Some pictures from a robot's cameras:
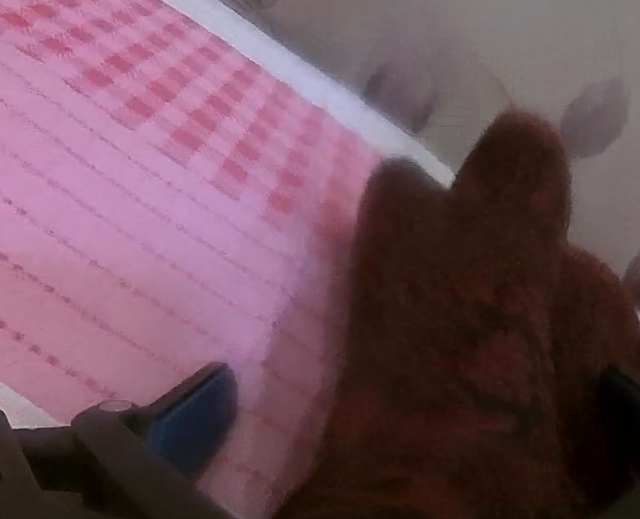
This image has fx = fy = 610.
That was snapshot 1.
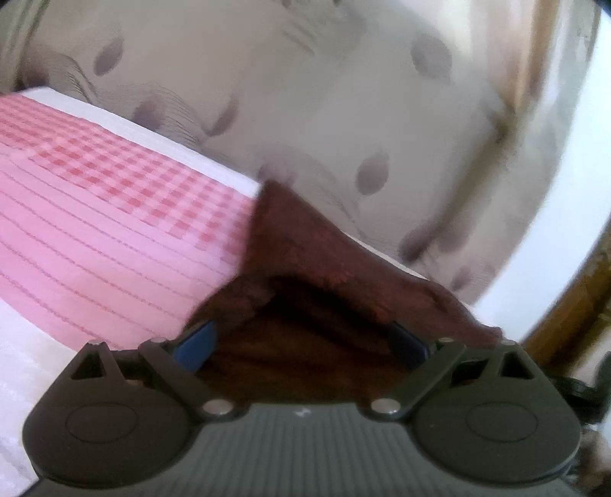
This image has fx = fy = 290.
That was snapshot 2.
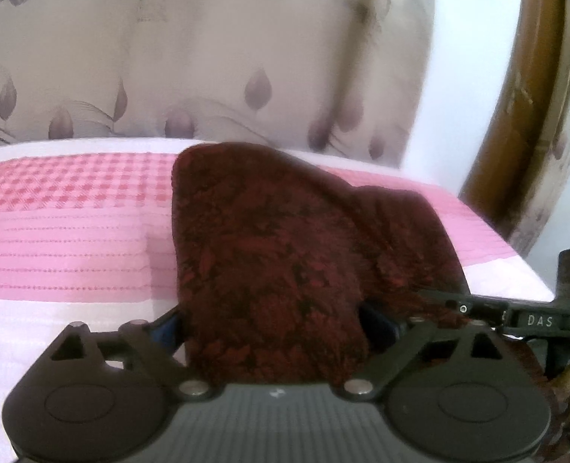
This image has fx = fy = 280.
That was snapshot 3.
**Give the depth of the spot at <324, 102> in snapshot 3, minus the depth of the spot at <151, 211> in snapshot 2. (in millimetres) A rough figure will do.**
318

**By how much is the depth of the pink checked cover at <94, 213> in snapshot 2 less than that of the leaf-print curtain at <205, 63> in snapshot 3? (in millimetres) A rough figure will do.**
250

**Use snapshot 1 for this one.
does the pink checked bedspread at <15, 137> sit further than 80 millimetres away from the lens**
yes

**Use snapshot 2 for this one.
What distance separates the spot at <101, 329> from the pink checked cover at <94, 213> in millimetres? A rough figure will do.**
107

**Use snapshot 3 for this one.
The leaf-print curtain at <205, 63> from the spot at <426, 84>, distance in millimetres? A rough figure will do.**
485

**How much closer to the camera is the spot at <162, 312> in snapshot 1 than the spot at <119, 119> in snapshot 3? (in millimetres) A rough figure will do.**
234

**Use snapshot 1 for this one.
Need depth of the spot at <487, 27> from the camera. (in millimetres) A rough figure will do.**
420

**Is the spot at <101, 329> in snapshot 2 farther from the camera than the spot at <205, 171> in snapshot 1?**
no

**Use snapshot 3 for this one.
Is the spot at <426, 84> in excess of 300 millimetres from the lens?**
yes

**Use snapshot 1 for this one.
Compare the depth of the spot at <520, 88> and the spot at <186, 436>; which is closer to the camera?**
spot at <186, 436>

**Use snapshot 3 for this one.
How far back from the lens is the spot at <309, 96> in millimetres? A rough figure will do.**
522

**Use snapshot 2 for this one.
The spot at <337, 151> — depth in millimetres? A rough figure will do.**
419

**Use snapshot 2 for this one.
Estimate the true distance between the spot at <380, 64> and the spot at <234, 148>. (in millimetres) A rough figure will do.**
261

